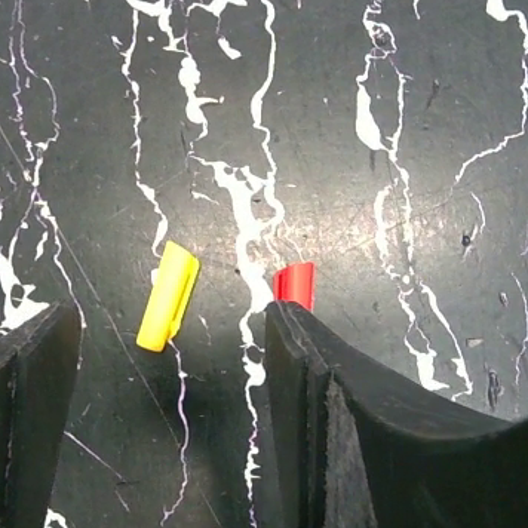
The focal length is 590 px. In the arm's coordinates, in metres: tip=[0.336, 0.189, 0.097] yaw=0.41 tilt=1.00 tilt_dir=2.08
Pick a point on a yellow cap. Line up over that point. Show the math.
Yellow cap: at (168, 295)
Going straight down, the gripper lands at: (207, 312)
Error right in the image ≈ -0.014 m
Error up in the image ≈ 0.006 m
Image right, in the arm's axes = (cos(yaw), sin(yaw)) = (cos(0.41), sin(0.41)) = (0.917, 0.399)
Image up, in the arm's axes = (-sin(yaw), cos(yaw)) = (-0.399, 0.917)
Move = error right * image right + error up * image up = -0.014 * (0.917, 0.399) + 0.006 * (-0.399, 0.917) = (-0.015, 0.000) m
Target = tip + move = (0.336, 0.189) + (-0.015, 0.000) = (0.321, 0.189) m
Distance to move = sqrt((-0.015)^2 + 0.000^2) = 0.015 m
Lined up before the move (within 0.02 m)? 0.015 < 0.02, so yes
